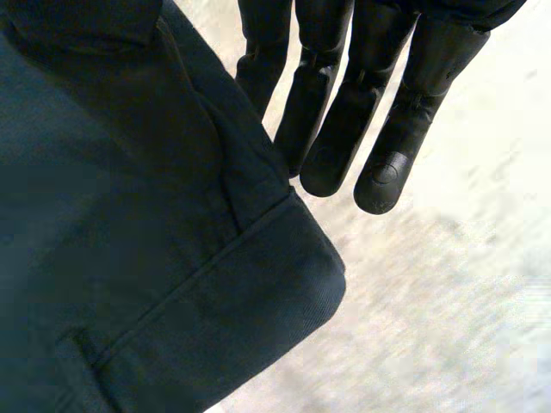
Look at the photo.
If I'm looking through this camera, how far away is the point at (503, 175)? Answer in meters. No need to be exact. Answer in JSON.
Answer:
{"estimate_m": 0.60}
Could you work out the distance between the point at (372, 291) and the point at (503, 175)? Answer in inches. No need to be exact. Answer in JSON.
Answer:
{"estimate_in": 12}
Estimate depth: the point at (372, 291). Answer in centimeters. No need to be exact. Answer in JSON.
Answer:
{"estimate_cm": 62}
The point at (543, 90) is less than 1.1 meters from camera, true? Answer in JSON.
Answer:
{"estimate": true}
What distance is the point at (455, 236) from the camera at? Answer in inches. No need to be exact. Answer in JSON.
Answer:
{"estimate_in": 24}
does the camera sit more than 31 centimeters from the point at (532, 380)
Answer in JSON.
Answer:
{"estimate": true}
